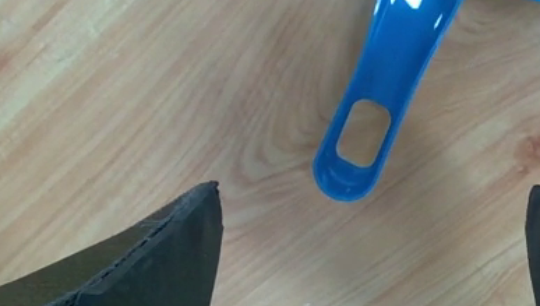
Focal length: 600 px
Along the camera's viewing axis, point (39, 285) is 0.091 meters out.
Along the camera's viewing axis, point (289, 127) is 0.200 meters out.
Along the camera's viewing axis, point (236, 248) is 0.215 meters out.
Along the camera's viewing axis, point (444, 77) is 0.183 meters out.
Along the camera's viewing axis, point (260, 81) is 0.199 meters out.
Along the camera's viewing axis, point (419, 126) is 0.189 meters out.
